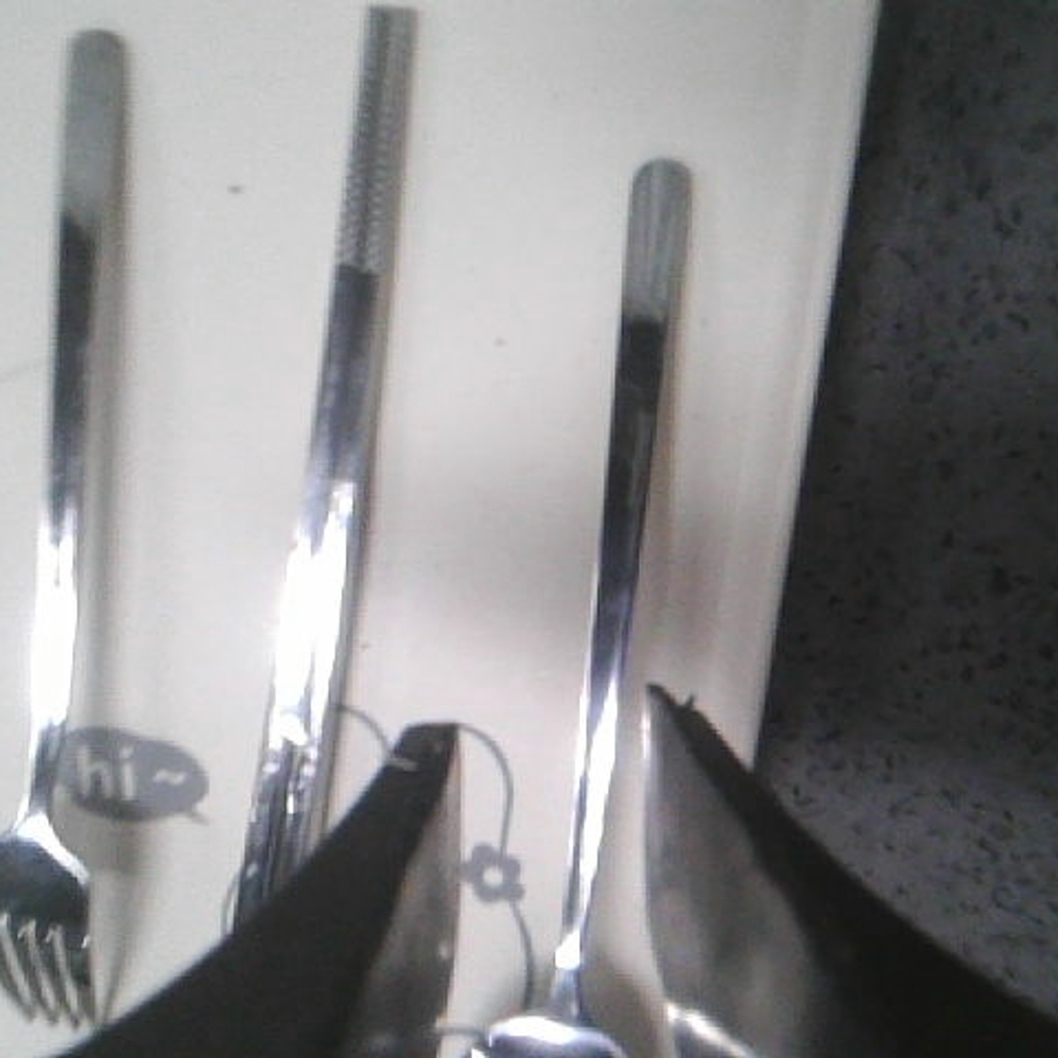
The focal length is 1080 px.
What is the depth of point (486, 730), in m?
0.194
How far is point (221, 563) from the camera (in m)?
0.198
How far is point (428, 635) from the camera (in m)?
0.193
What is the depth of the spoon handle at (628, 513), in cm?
18.7
